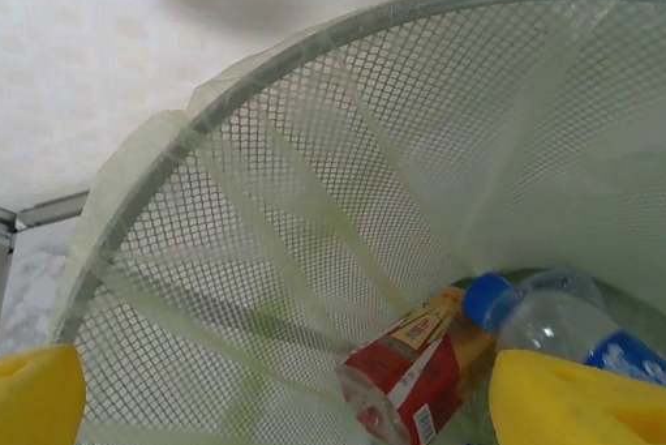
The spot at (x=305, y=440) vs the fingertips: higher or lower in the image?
lower
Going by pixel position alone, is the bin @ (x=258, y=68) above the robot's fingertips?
yes
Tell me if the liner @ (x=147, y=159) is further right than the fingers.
no
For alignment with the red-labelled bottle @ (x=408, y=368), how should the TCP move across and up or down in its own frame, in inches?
3 in right, then 6 in down
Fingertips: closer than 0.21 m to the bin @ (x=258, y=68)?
yes
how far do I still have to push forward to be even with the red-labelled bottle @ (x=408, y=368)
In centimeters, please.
14 cm
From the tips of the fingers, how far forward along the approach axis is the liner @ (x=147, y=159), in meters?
0.09 m
